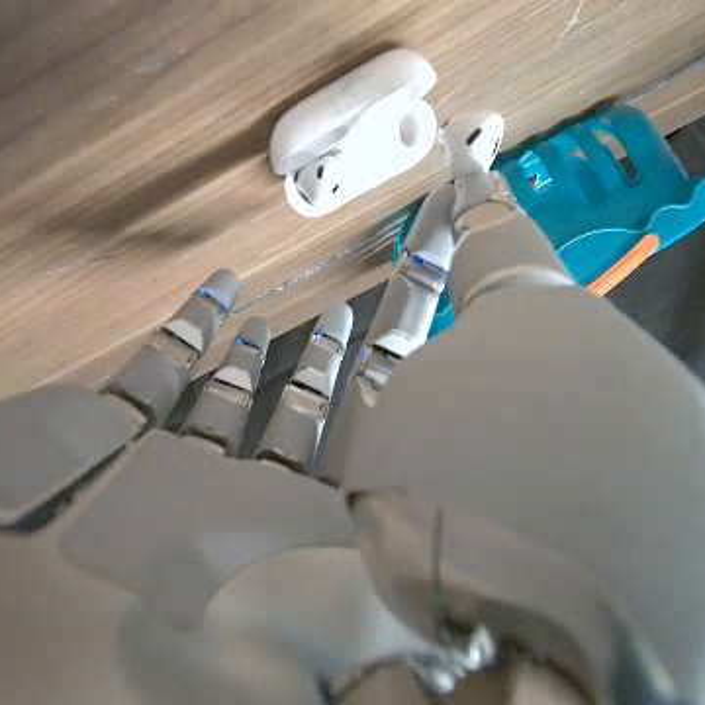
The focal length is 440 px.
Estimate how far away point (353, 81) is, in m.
0.140
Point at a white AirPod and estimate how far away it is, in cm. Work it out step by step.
Pixel: (357, 134)
Edge pixels: (280, 174), (424, 94)
Size in the image = √((424 - 280)² + (174 - 94)²) = 165 px
Physical size ≈ 5.4 cm
Distance from the camera = focal length · physical size / size in the image = 440 · 5.4 / 165 = 14.4 cm
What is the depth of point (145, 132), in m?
0.129
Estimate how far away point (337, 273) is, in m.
0.432
